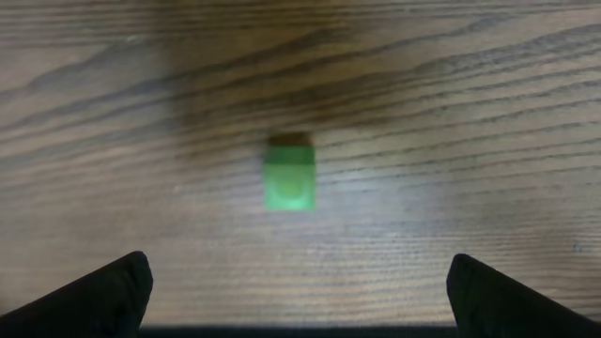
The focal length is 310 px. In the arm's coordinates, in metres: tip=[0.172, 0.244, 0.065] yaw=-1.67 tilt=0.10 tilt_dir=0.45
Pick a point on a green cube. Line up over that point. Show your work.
Green cube: pixel (289, 178)
Spot straight below the gripper: (307, 187)
Error right in the picture: about -0.008 m
Error up in the picture: about 0.004 m
Picture right, in the arm's axes = (cos(yaw), sin(yaw)) = (cos(-1.67), sin(-1.67)) = (-0.099, -0.995)
Picture up, in the arm's axes = (-sin(yaw), cos(yaw)) = (0.995, -0.099)
Move = error right * picture right + error up * picture up = -0.008 * (-0.099, -0.995) + 0.004 * (0.995, -0.099) = (0.005, 0.008) m
New position = tip + move = (0.172, 0.244) + (0.005, 0.008) = (0.177, 0.252) m
Length of the move = sqrt(0.005^2 + 0.008^2) = 0.009 m
Lined up already (within 0.02 m)? 0.009 < 0.02, so yes
